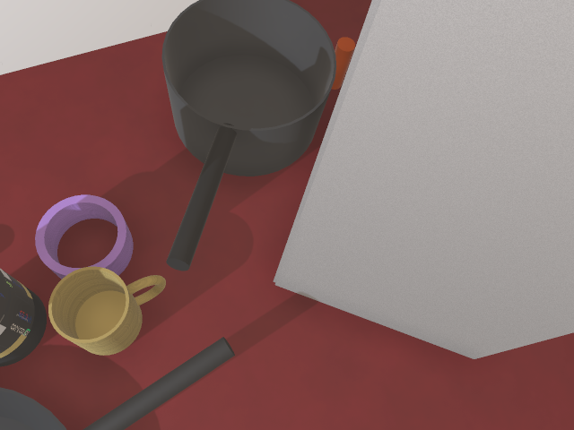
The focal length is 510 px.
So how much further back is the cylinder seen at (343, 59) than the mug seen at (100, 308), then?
3.8 in, approximately.
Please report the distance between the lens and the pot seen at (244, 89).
Roughly 27.7 in from the viewpoint.
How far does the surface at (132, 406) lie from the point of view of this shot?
It's about 19.2 in away.
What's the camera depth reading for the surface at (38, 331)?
It's about 21.2 in away.
